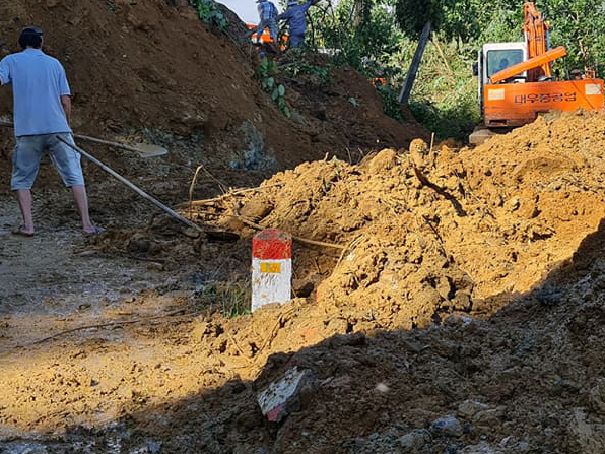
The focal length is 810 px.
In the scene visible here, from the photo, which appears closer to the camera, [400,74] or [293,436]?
[293,436]

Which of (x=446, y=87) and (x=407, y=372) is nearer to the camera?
(x=407, y=372)

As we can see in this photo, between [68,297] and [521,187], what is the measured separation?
392 cm

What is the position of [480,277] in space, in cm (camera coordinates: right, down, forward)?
(119, 34, 533)

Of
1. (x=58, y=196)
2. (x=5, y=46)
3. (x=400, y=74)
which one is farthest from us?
(x=400, y=74)

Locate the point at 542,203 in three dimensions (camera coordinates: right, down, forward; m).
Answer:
(2.01, -0.20, 6.72)

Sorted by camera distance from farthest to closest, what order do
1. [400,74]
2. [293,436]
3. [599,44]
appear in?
[400,74], [599,44], [293,436]

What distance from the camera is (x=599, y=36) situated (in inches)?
841

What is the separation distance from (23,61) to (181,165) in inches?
146

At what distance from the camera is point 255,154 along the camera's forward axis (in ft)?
38.6

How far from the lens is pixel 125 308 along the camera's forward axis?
18.4 feet

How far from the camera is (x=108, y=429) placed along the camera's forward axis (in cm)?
373

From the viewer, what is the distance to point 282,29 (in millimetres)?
17344

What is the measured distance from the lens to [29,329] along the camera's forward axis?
5.06 meters

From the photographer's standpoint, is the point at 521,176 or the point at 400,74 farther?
the point at 400,74

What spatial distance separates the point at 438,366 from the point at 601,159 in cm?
472

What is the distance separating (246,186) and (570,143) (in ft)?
12.7

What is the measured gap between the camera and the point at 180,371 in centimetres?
439

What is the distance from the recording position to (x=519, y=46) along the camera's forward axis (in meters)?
16.3

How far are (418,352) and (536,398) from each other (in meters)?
0.74

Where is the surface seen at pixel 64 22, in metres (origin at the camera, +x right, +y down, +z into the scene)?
(-3.19, -2.74, 10.94)

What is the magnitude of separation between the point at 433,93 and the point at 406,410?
78.7ft

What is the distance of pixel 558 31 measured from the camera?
21918 millimetres
